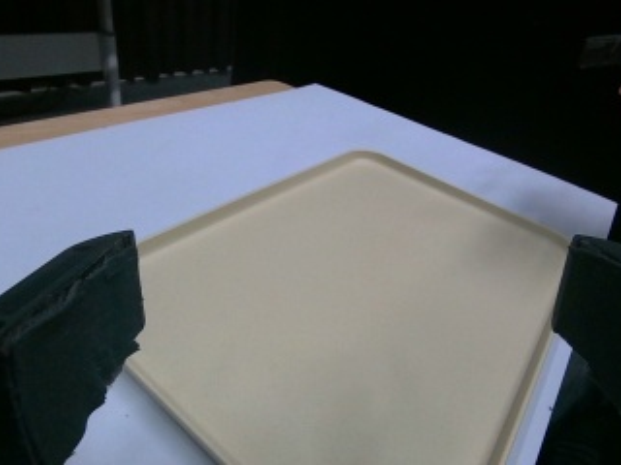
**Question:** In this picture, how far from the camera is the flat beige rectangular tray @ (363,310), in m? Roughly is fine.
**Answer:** About 0.30m

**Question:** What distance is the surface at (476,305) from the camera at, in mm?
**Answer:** About 327mm

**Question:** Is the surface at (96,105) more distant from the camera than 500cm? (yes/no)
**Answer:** No

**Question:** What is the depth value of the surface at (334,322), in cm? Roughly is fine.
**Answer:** About 28cm

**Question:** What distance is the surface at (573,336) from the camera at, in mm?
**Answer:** About 82mm

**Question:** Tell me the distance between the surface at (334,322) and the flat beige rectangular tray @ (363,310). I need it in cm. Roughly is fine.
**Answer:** About 3cm

